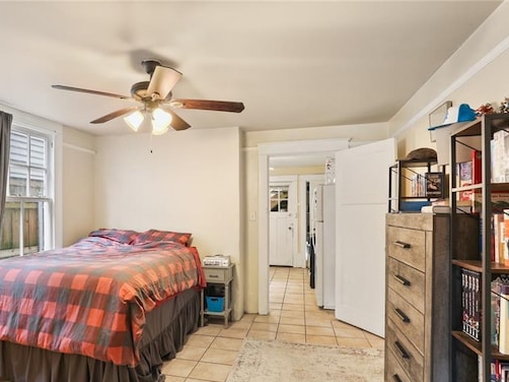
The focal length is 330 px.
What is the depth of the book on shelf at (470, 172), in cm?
162.6
